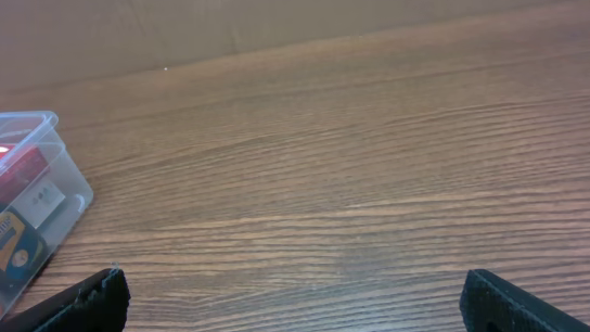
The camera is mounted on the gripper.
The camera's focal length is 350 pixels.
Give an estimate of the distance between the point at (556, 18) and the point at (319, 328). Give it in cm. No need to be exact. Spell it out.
Fifty-six centimetres.
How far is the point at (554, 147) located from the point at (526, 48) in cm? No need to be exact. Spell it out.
Twenty-one centimetres.
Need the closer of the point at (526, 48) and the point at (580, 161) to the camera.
The point at (580, 161).
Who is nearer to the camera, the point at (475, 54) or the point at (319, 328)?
The point at (319, 328).
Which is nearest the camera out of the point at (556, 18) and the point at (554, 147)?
The point at (554, 147).
